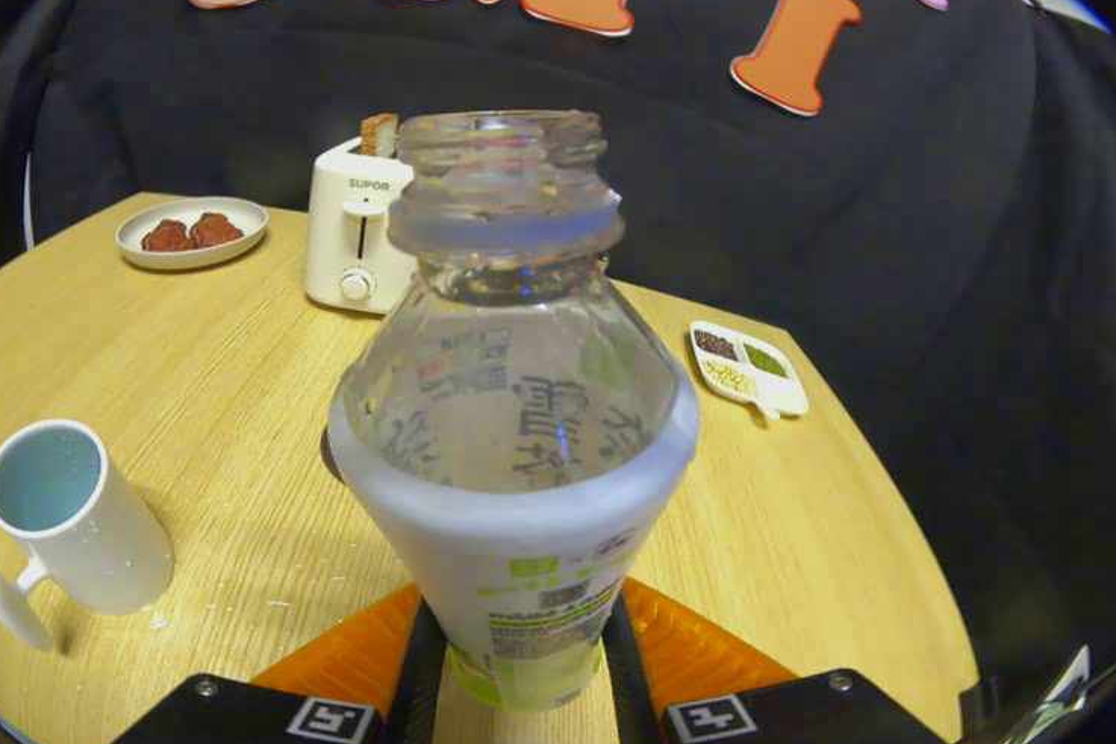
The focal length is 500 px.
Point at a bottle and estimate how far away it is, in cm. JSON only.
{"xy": [514, 423], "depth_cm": 6.7}
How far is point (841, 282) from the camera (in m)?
0.660
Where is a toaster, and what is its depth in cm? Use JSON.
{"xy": [356, 231], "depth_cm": 38.1}
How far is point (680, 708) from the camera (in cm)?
6.9
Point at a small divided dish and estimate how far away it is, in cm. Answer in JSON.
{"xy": [753, 368], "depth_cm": 53.3}
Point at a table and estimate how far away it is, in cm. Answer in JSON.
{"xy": [243, 362], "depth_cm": 36.1}
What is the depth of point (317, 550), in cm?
24.7
